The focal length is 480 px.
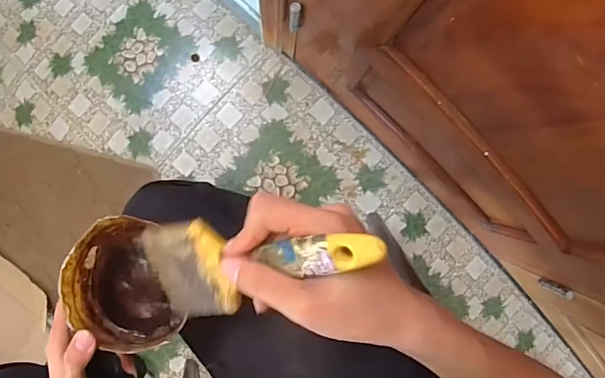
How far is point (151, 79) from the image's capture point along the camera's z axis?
0.98 meters

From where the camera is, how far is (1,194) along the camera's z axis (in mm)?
952

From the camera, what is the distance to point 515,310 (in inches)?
40.23

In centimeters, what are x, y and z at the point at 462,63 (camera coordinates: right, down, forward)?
(15.8, -12.8, 45.2)

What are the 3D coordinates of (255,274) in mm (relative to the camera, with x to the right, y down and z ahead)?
(-29, 52, 289)

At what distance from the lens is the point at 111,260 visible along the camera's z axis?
46.9cm

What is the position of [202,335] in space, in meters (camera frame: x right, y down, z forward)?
(-0.112, 0.161, 0.508)

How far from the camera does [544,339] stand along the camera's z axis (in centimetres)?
103.4

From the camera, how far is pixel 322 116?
0.99 m

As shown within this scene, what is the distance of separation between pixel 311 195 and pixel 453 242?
325 millimetres

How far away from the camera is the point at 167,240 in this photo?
1.144ft

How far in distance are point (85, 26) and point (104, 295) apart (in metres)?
0.74

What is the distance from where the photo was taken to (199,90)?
98.2 centimetres

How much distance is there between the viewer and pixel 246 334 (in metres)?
0.47

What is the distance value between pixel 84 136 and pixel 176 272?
740 millimetres
